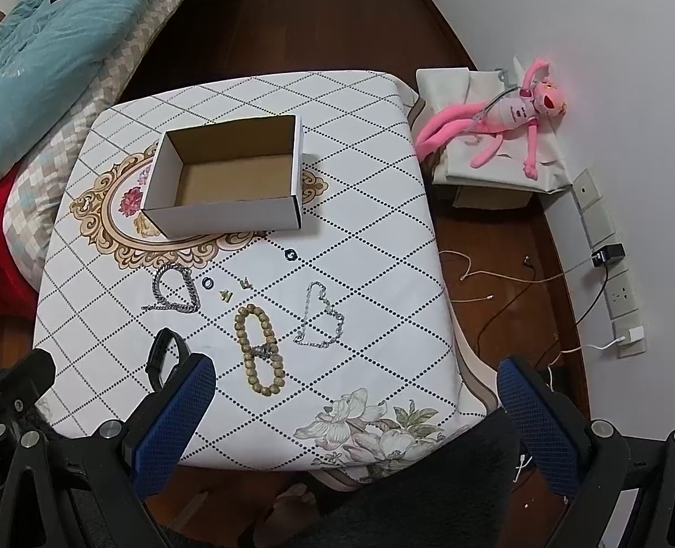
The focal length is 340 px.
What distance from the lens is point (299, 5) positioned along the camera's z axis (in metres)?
1.30

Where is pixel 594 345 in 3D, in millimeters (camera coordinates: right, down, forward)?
(608, 179, 619)

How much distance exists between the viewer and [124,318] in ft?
1.13

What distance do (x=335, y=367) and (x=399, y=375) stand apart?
66 millimetres

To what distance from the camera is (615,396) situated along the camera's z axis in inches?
20.79

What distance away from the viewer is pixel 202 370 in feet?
0.33

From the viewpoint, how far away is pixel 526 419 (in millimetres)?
82

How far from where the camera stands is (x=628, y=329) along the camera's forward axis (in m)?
0.46

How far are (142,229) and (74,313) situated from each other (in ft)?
0.50

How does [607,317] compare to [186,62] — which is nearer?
[607,317]

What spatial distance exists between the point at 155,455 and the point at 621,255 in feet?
2.48

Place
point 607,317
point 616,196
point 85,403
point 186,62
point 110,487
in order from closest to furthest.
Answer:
1. point 110,487
2. point 85,403
3. point 616,196
4. point 607,317
5. point 186,62

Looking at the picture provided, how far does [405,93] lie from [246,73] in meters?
0.88

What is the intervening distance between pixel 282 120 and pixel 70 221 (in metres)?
0.36

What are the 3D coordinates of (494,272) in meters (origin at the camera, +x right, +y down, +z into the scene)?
(0.411, -0.001, 0.817)

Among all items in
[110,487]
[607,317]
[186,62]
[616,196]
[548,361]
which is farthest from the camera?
[186,62]

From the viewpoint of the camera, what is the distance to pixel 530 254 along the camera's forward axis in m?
0.83

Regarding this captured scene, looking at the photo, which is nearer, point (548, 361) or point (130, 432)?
point (130, 432)

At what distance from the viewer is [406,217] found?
38.7 cm

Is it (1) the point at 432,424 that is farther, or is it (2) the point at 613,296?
(2) the point at 613,296

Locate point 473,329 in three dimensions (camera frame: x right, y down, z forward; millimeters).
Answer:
(331, 138, 770)

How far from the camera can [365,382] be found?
32.6 centimetres

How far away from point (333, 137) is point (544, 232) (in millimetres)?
682
